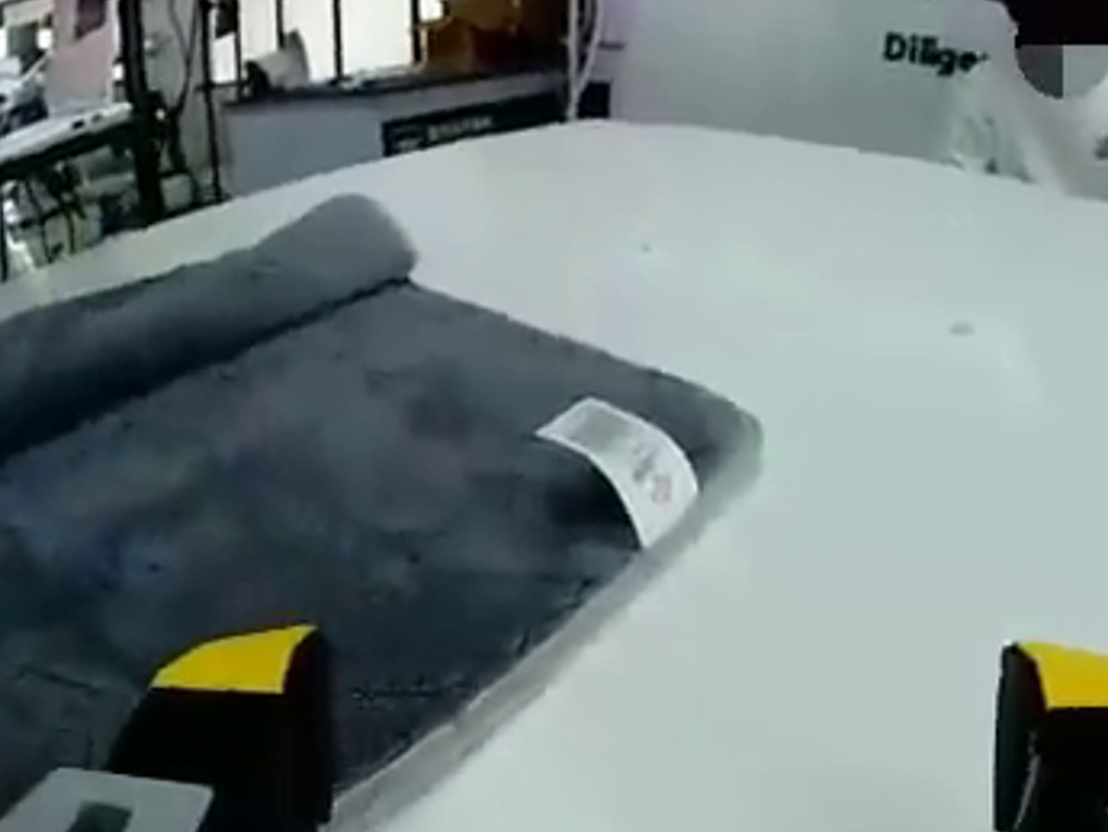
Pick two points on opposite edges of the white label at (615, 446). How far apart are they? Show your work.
True size ≈ 5.1 cm
Edge pixels: (575, 401), (683, 520)
Size in the image = sqrt((683 - 575)^2 + (520 - 401)^2) = 161 px
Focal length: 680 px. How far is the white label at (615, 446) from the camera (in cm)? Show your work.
Depth = focal length * true size / size in the image = 680 * 5.1 / 161 = 21.5 cm
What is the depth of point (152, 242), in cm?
51.4
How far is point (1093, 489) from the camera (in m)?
0.218
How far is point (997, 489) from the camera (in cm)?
22.3
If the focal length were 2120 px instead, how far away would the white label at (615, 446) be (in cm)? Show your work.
Depth = focal length * true size / size in the image = 2120 * 5.1 / 161 = 67.2 cm
